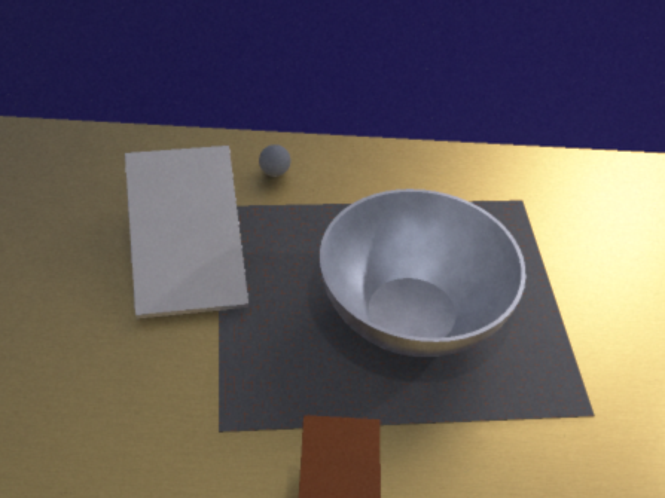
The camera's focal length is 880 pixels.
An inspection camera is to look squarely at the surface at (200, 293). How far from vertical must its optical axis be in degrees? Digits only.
17
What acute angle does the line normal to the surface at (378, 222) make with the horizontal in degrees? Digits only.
26
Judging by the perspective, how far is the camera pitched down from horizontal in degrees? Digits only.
47
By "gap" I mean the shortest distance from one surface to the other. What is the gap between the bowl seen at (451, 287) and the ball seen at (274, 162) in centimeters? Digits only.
16
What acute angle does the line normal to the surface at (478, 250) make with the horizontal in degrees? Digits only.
31
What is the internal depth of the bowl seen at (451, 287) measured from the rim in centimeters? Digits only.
8
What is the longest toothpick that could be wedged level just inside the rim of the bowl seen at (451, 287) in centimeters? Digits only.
20
